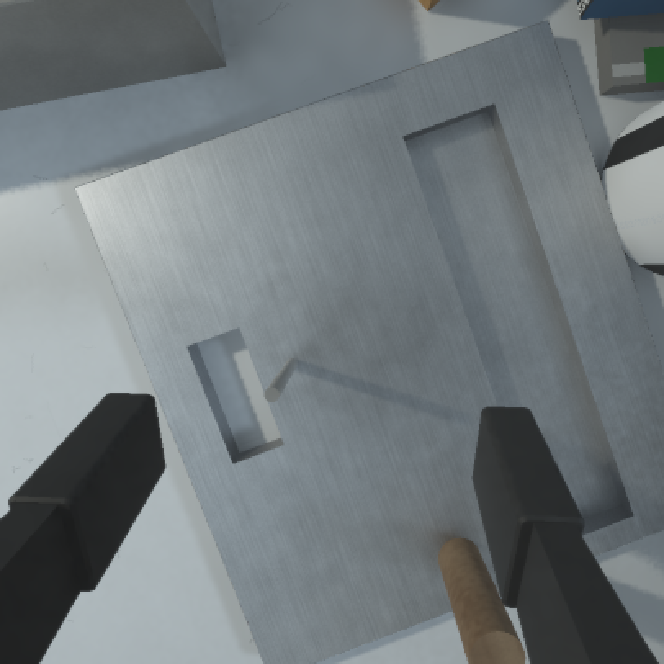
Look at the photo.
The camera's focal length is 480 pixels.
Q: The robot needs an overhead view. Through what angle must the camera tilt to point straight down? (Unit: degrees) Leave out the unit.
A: 7
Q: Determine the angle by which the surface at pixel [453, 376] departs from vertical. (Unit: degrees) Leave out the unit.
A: 90
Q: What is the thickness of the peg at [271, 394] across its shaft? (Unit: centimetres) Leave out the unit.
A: 0.4
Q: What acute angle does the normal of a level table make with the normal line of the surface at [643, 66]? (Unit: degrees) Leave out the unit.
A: 0
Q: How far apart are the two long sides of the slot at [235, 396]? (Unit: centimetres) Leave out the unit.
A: 1.9
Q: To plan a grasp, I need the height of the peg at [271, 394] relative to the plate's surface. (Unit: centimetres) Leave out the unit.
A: 4.3
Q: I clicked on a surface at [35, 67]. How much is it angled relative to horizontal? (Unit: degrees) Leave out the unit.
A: 90
